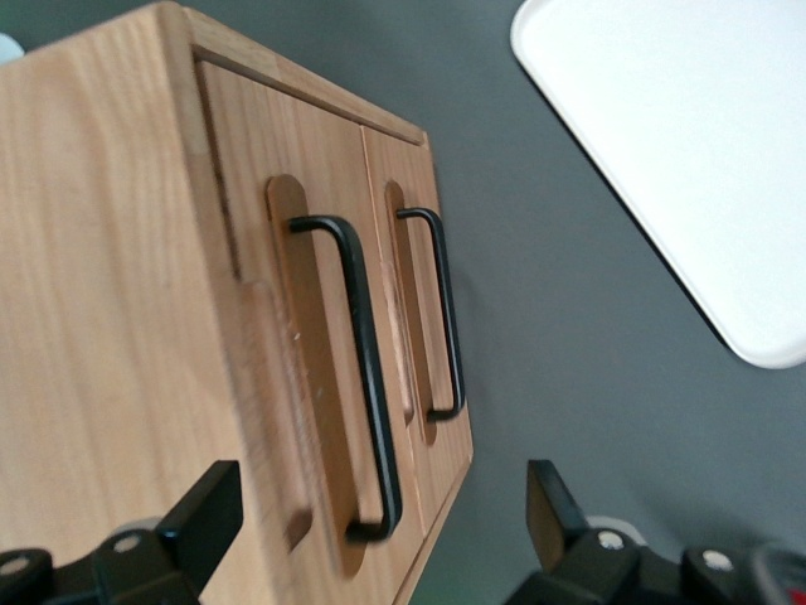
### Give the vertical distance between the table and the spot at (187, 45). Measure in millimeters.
324 mm

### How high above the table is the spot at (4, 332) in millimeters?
340 mm

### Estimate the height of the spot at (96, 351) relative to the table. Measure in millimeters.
340 mm

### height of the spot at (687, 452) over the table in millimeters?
0 mm

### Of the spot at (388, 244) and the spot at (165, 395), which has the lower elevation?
the spot at (388, 244)

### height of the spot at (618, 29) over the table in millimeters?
0 mm

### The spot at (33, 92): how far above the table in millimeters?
338 mm

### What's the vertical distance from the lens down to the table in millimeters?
481 mm

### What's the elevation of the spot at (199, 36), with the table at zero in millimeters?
316 mm

